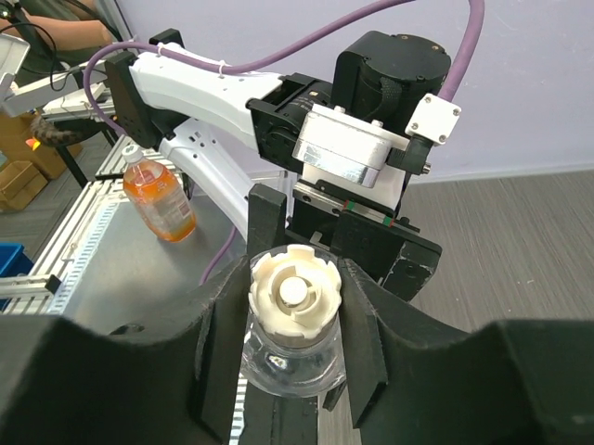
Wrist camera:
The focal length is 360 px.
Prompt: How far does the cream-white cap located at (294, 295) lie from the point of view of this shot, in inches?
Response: 4.8 in or so.

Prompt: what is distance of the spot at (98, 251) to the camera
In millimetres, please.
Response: It's roughly 746 mm from the lens.

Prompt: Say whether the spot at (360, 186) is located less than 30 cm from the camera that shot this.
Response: Yes

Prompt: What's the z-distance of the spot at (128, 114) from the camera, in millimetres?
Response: 433 mm or so.

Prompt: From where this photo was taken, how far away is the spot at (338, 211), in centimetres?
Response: Depth: 22.6 cm.

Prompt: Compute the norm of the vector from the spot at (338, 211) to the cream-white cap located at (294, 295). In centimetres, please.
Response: Straight line: 11.2 cm.

